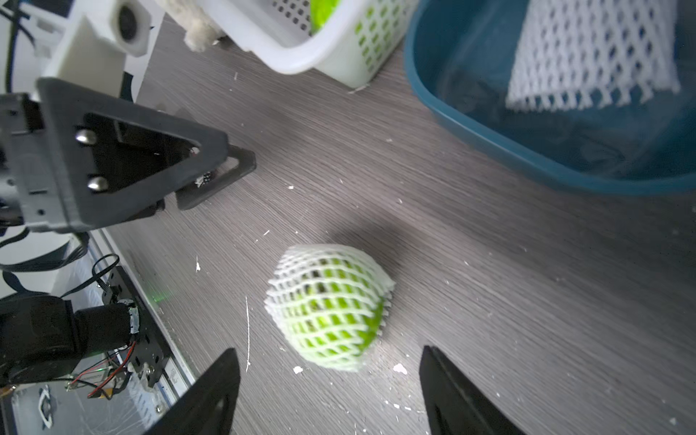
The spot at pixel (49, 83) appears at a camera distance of 0.107 meters.
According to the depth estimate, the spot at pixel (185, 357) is 0.338 meters from the camera.
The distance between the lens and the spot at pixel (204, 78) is 0.368 meters.
